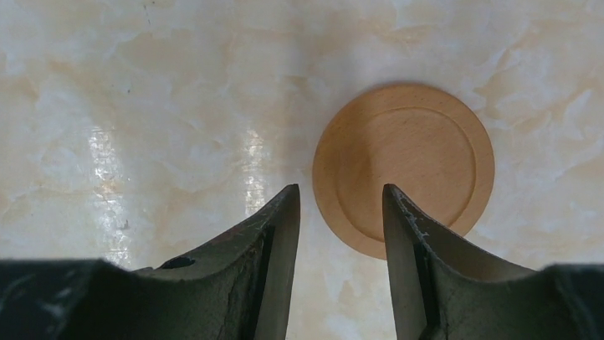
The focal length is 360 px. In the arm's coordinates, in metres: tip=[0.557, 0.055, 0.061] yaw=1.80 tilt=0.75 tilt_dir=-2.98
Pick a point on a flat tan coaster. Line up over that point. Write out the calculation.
Flat tan coaster: pixel (403, 165)
Going straight down, the gripper lands at: (338, 175)
Offset right in the picture ≈ 0.033 m
Offset up in the picture ≈ 0.005 m
Picture right, in the arm's axes = (cos(yaw), sin(yaw)) = (cos(1.80), sin(1.80)) = (-0.227, 0.974)
Picture up, in the arm's axes = (-sin(yaw), cos(yaw)) = (-0.974, -0.227)
Move = offset right * picture right + offset up * picture up = 0.033 * (-0.227, 0.974) + 0.005 * (-0.974, -0.227) = (-0.012, 0.031) m
Target = tip + move = (0.557, 0.055) + (-0.012, 0.031) = (0.545, 0.086) m
Length of the move = sqrt((-0.012)^2 + 0.031^2) = 0.033 m
Lined up before the move (within 0.02 m)? 0.033 >= 0.02, so no
